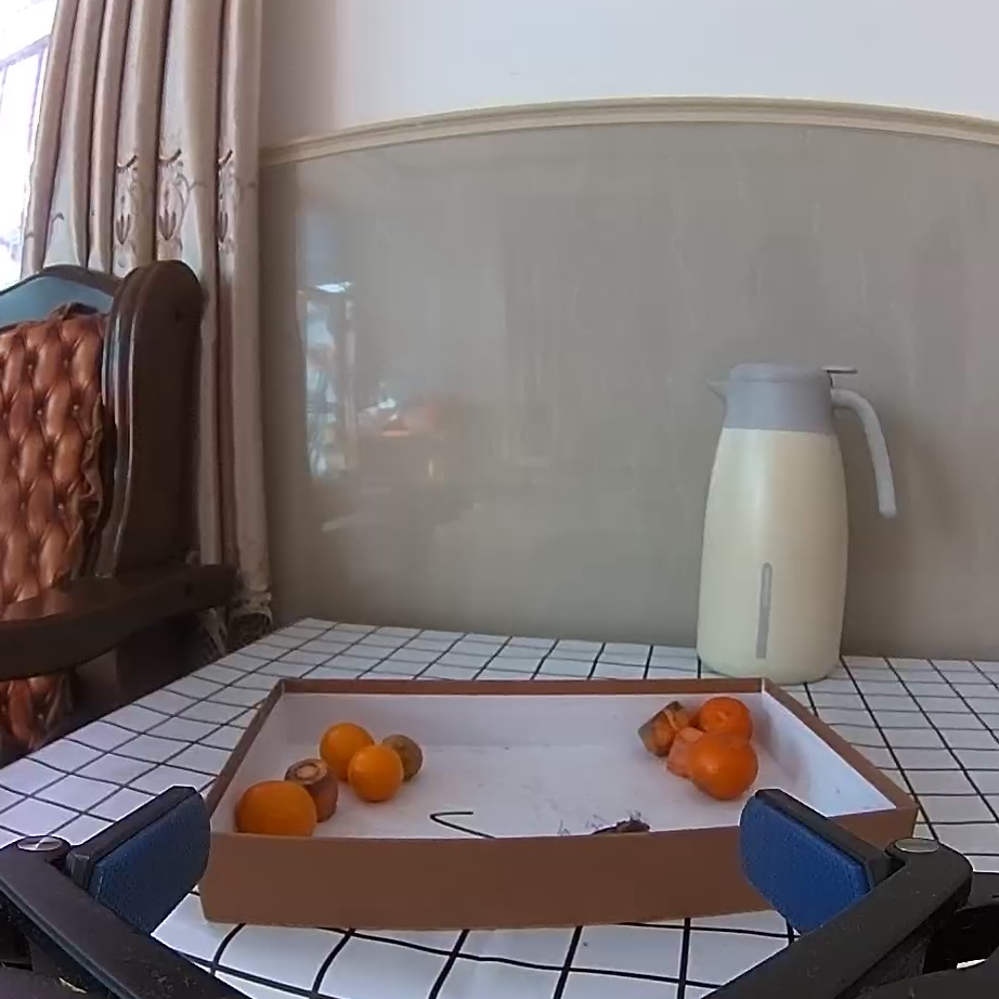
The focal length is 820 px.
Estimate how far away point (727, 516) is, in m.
0.664
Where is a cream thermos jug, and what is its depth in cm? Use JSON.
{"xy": [776, 494], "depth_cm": 63.4}
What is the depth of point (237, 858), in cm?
31.6
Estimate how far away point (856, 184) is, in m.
0.677
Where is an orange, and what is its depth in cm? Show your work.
Position in the image: (275, 807)
Endpoints: (238, 805), (316, 809)
Apparent size = √((316 - 238)² + (809 - 805)²) = 78 px
Actual size ≈ 3.9 cm
Distance = focal length · actual size / apparent size = 820 · 3.9 / 78 = 41.0 cm
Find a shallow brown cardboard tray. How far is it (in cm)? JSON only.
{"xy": [348, 876], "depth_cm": 31.9}
